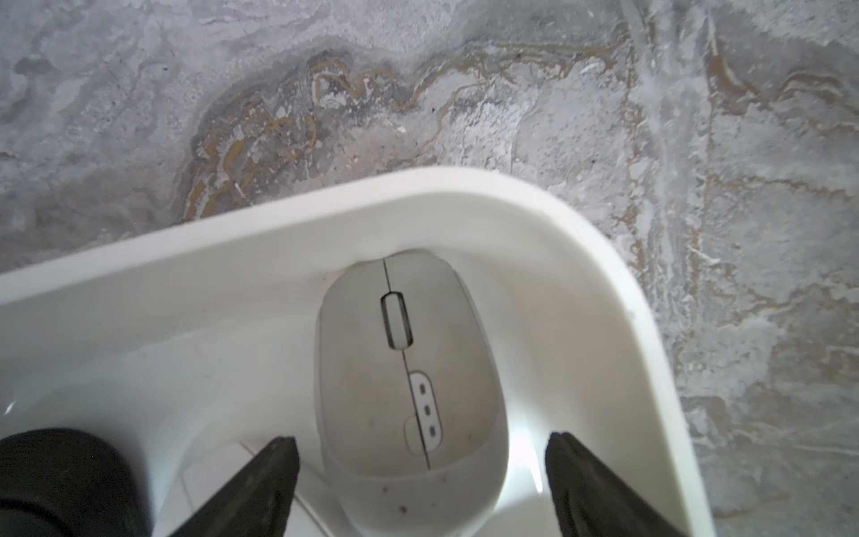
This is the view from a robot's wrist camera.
Q1. sideways offset the white mouse at pixel (410, 403) vs gripper
A1. Left 4 millimetres

Q2. From the gripper's perspective, how far above or below its aim is the white mouse at pixel (410, 403)?
A2. Up 13 millimetres

